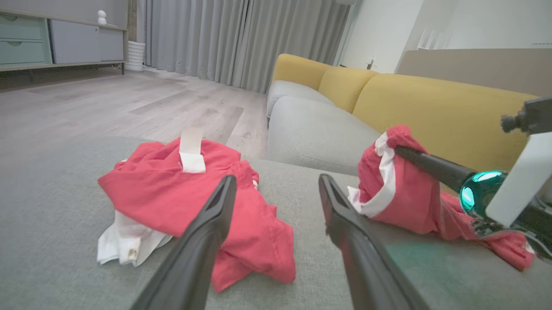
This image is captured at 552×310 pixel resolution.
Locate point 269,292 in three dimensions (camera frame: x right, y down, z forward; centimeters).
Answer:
(-0.6, 11.1, 18.2)

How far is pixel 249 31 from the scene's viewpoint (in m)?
3.112

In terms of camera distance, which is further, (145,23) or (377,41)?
(145,23)

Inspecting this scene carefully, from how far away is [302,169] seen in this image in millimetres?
422

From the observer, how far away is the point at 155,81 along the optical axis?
2.400 metres

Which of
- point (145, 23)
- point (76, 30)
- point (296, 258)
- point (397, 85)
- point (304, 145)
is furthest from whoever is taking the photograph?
point (145, 23)

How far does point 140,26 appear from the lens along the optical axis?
9.308 ft

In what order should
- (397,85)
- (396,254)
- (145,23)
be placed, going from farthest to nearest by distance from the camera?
(145,23), (397,85), (396,254)

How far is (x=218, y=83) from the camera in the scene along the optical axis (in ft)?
10.717

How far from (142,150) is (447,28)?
2223mm

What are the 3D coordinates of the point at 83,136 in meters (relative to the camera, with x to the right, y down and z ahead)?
(-0.978, -0.147, 1.033)

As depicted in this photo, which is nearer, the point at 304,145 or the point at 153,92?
the point at 304,145

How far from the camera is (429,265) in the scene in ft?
0.842

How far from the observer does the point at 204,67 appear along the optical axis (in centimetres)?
329.2

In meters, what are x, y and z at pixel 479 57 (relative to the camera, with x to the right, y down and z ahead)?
(1.043, -0.554, 1.024)

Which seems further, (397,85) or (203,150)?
(397,85)

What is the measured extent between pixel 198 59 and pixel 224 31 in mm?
585

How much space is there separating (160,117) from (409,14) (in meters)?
2.091

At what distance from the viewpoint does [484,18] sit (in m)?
1.265

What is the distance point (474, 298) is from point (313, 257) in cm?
19.4

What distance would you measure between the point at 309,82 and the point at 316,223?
263.4 centimetres

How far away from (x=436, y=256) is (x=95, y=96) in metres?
2.136

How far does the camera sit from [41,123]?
1.036 metres
